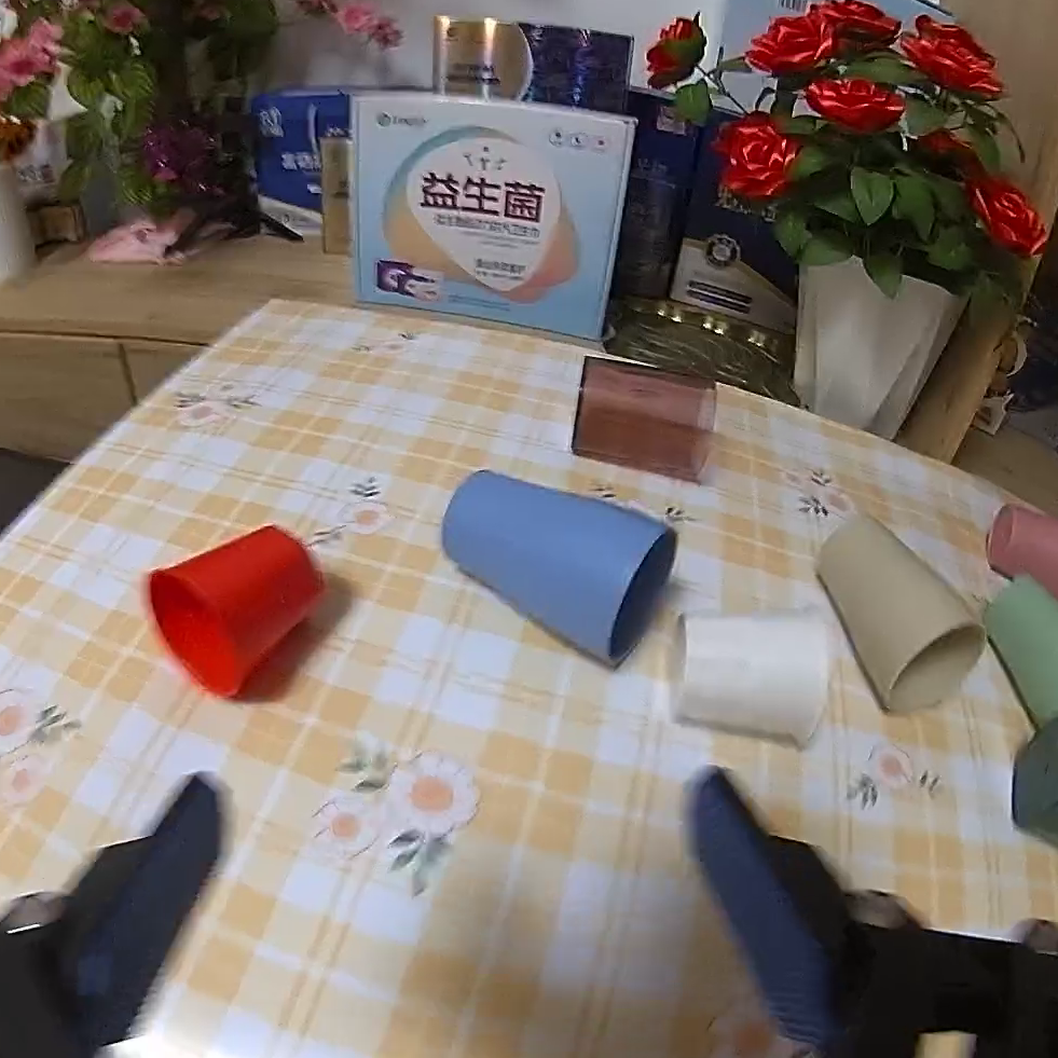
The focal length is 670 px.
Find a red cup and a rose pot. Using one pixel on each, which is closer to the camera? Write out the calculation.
Red cup: at (228, 605), depth ≈ 26.5 cm
Rose pot: at (868, 347), depth ≈ 47.5 cm
Comparison: 26.5 < 47.5
Closer: red cup
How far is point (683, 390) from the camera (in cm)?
39.6
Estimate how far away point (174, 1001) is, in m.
0.200
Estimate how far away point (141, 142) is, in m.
0.709
